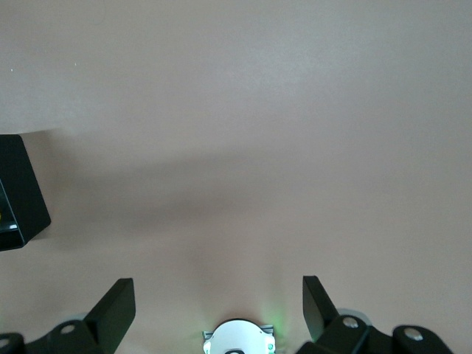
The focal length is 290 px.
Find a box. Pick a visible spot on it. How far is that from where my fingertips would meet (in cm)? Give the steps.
Where the fingertips would meet: at (219, 282), depth ≈ 16.4 cm
Box: at (18, 192), depth ≈ 59.0 cm
Forward = object depth - fingertip depth = 59.0 - 16.4 = 42.6 cm
Right of the fingertips ≈ -44.7 cm
Down from the fingertips ≈ -3.1 cm
Straight-line distance = √(forward² + right² + down²) = √(42.6² + (-44.7)² + (-3.1)²) = 61.8 cm
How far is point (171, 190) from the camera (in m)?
0.663
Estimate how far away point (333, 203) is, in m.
0.657
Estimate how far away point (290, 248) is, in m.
0.689
